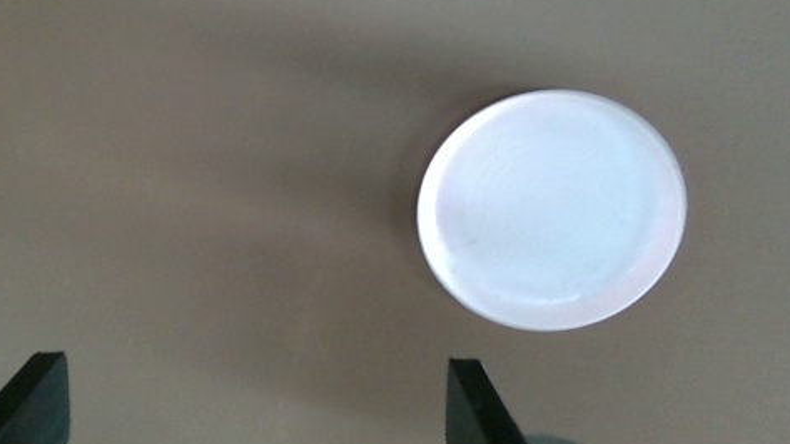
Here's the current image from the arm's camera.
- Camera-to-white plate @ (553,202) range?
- Roughly 48.0 cm.
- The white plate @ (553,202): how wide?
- Just about 18.8 cm.
